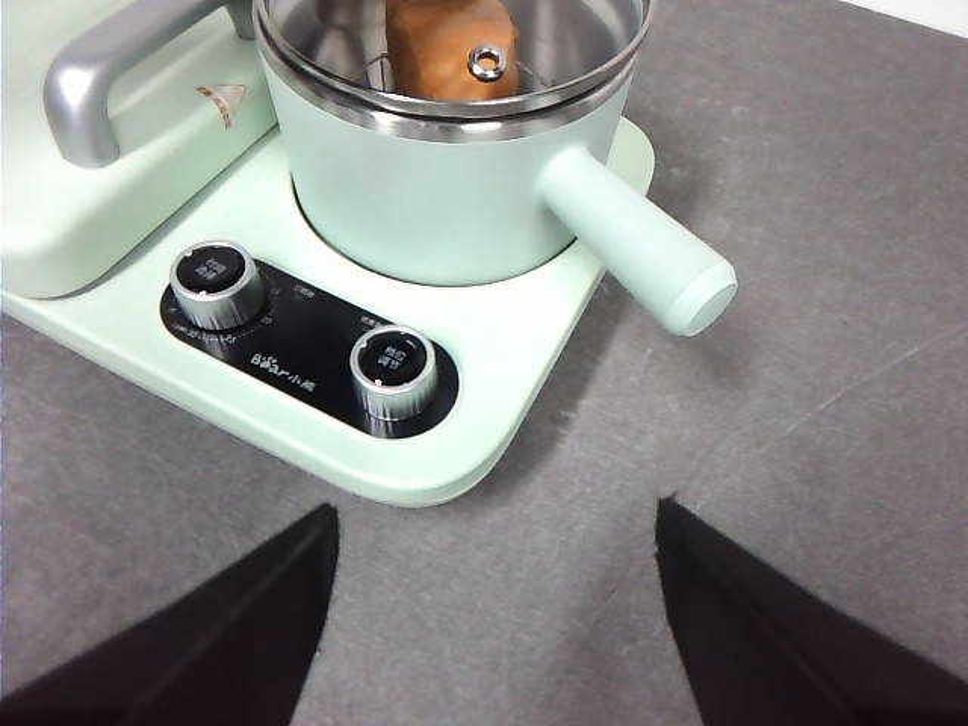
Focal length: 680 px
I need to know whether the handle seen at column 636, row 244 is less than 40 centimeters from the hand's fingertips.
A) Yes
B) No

A)

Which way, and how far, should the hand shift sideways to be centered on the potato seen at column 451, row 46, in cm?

left 1.9 centimeters

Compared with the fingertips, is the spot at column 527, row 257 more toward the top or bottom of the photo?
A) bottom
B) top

B)

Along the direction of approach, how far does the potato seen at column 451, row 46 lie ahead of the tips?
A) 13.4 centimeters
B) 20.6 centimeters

B)

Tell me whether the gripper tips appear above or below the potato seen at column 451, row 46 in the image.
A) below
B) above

A)

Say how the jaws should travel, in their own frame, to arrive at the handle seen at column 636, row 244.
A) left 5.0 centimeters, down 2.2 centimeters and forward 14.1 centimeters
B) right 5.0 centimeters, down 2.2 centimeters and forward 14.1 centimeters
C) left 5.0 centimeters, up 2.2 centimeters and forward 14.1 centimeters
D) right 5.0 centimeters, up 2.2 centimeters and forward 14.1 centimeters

D)

